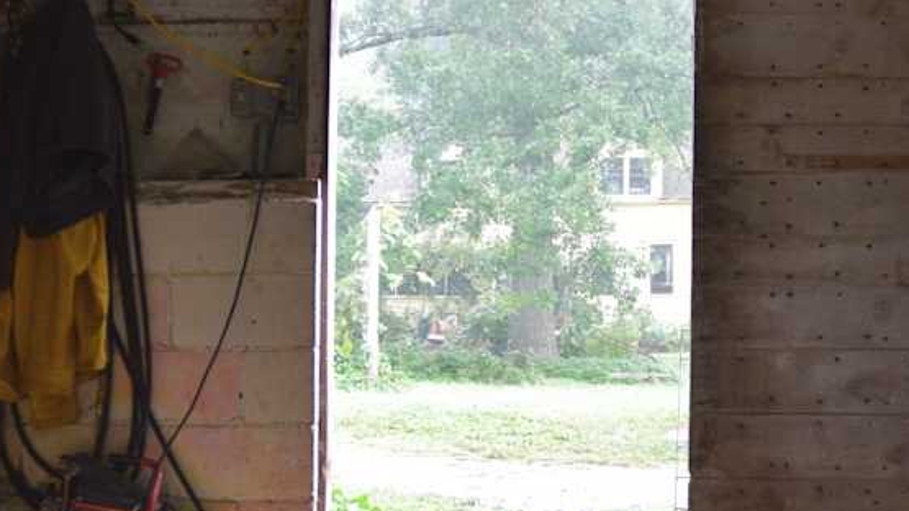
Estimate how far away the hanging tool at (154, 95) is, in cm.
551.6
